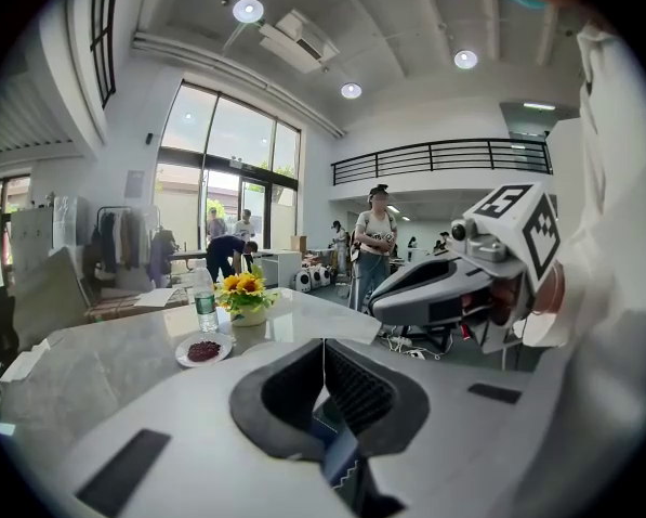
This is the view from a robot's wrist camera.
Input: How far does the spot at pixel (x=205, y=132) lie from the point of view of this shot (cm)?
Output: 252.4 centimeters
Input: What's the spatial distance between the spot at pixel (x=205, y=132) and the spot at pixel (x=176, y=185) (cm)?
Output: 134.0 centimeters
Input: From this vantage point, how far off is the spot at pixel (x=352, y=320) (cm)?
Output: 59.6 centimeters
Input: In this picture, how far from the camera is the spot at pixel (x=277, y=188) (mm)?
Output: 4234 millimeters
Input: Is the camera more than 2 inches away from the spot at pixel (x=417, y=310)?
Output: yes
